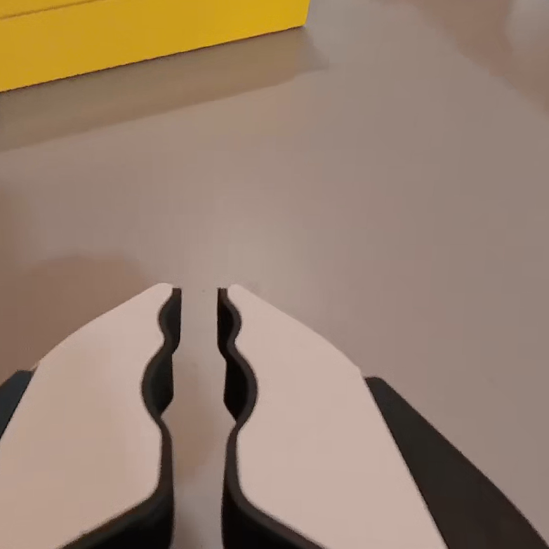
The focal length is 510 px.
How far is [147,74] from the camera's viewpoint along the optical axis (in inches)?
15.74

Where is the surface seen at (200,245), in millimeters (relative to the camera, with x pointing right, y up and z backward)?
(-41, 13, -270)

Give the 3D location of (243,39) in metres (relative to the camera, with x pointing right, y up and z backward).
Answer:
(-0.031, 0.192, -0.445)

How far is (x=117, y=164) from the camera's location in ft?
1.044

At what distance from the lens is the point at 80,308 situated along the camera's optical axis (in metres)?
0.234

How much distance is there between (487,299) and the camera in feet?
0.835

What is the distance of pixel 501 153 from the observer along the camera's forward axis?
1.113ft

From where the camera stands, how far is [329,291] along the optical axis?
0.253m

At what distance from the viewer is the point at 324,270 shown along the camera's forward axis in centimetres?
26.2

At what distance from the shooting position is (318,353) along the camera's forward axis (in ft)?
0.341

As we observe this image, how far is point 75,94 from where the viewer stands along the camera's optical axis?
0.376m
